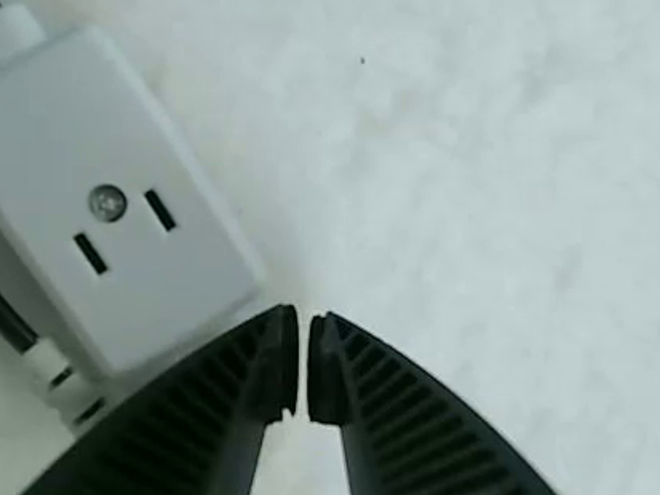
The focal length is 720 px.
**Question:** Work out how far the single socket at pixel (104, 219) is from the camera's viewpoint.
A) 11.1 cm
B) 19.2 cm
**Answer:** A

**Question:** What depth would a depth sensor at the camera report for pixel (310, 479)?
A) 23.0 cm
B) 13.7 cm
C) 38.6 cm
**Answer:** B

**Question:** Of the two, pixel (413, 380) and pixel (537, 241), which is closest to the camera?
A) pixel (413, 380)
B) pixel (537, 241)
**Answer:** A

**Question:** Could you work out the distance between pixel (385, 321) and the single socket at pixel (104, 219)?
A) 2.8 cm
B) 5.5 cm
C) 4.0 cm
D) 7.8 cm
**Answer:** B

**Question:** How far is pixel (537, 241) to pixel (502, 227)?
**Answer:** 0.8 cm

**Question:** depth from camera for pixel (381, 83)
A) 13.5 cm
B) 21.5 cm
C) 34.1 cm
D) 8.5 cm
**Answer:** A

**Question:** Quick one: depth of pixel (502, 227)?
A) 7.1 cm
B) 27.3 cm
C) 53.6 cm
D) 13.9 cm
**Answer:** D

